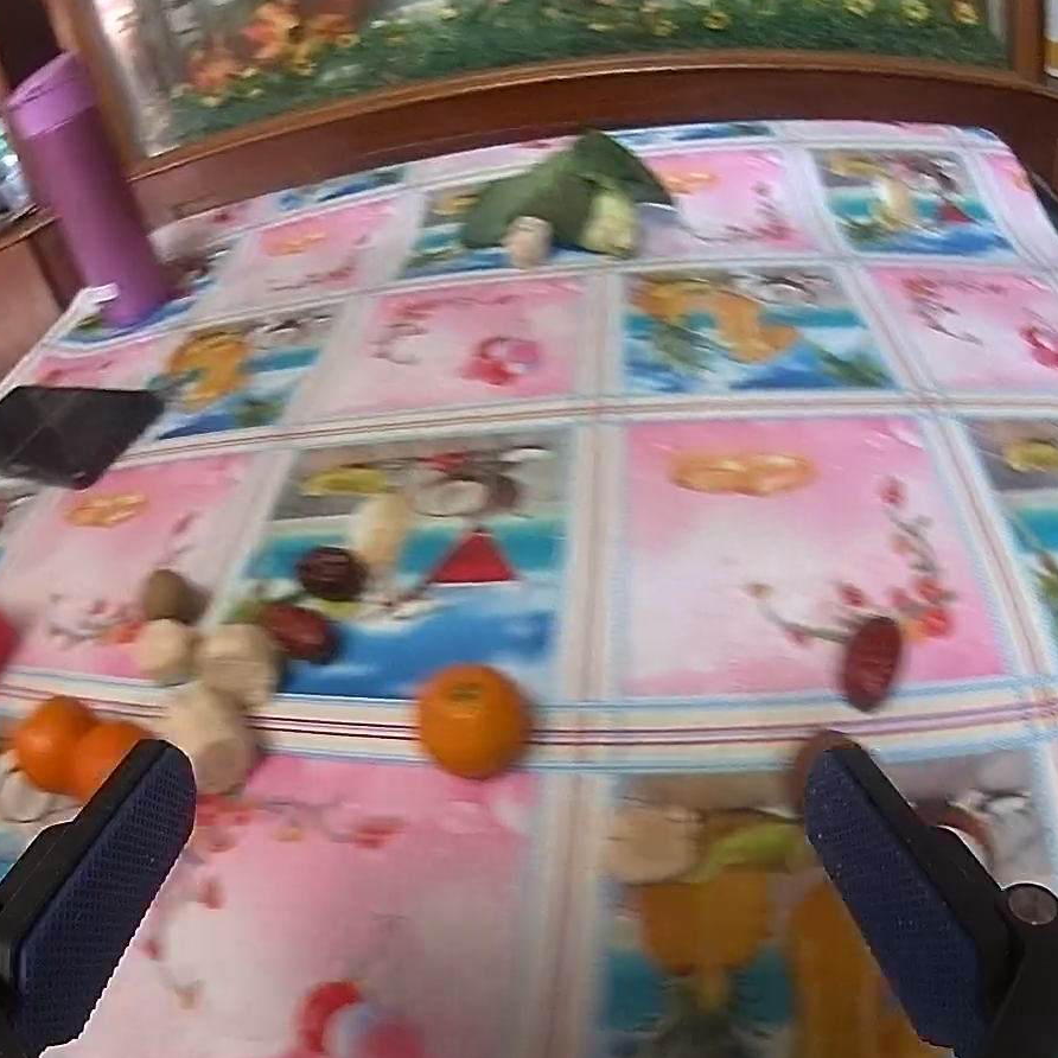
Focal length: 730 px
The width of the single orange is 3.2 centimeters.
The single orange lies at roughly 18.2 centimeters from the camera.
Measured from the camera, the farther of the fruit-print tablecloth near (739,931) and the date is the date.
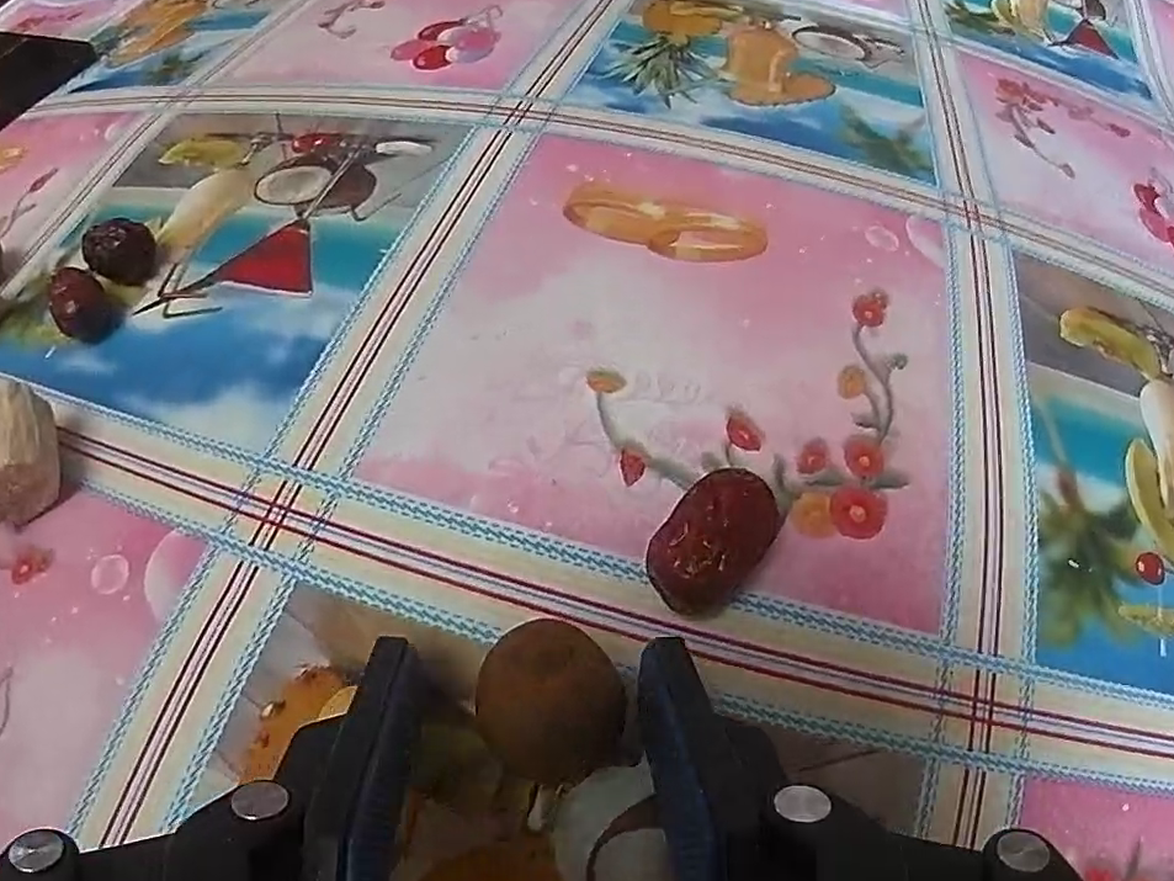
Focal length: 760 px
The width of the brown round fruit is 2.3 centimeters.
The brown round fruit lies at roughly 11.0 centimeters from the camera.
